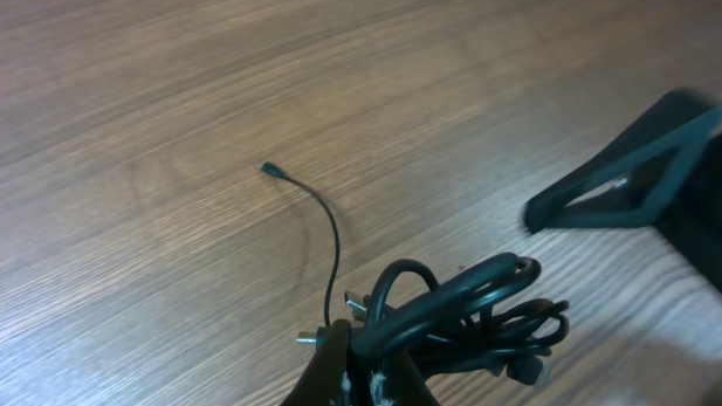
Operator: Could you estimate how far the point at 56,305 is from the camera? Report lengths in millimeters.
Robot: 287 millimeters
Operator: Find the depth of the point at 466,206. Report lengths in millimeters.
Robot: 363 millimeters
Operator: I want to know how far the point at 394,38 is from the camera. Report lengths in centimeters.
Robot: 42.6 centimeters
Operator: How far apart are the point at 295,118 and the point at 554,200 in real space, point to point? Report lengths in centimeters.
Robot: 27.7 centimeters
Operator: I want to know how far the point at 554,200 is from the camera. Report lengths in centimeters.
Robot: 14.7 centimeters
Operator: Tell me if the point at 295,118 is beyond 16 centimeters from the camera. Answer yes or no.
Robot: yes
